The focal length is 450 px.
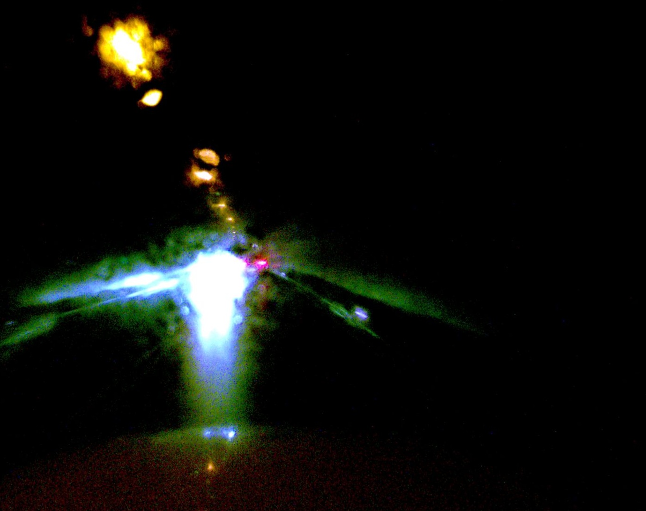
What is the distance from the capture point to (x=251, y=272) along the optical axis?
29321mm

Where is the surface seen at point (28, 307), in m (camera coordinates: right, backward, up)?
(-2.92, -4.16, -0.51)

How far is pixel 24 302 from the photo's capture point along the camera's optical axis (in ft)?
13.5

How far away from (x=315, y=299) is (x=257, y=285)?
48.9 ft

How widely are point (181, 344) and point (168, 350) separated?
2.70 ft

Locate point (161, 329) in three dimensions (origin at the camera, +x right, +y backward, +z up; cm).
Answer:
(-316, -860, -144)

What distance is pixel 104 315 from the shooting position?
6.02 meters

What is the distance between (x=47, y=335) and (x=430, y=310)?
705 cm

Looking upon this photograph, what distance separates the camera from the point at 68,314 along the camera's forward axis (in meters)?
5.40

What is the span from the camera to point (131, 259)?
77.0 ft

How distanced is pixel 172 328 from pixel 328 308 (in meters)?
4.72

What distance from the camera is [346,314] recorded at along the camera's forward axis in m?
10.3

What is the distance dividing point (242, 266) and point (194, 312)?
1751cm

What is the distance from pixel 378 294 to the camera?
13.3 meters

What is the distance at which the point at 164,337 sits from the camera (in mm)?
8437

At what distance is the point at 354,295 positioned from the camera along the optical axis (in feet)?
49.2

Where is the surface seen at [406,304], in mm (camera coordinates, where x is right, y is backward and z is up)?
(1889, -10871, -1112)
